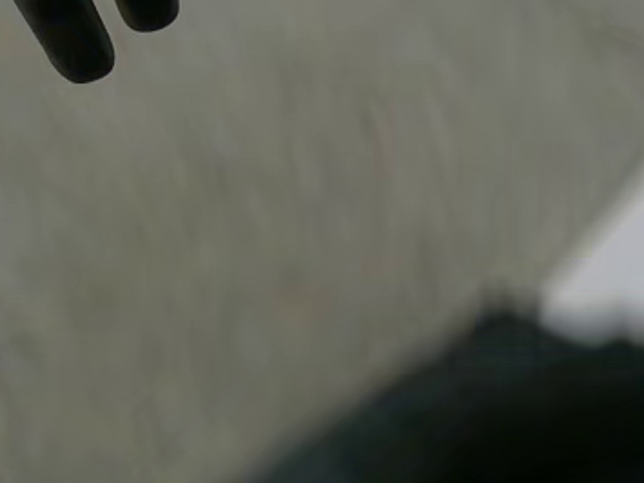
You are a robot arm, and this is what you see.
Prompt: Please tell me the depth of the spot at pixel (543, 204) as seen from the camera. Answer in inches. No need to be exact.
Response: Approximately 23 in

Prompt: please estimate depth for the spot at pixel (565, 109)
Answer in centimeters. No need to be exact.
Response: Approximately 57 cm

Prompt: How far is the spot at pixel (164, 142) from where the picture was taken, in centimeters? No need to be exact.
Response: Approximately 52 cm

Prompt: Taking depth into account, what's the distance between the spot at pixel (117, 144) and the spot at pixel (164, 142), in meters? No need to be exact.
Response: Approximately 0.03 m

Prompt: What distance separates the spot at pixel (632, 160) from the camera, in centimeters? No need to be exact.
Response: Approximately 59 cm

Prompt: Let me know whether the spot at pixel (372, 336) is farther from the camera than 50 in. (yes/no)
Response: No

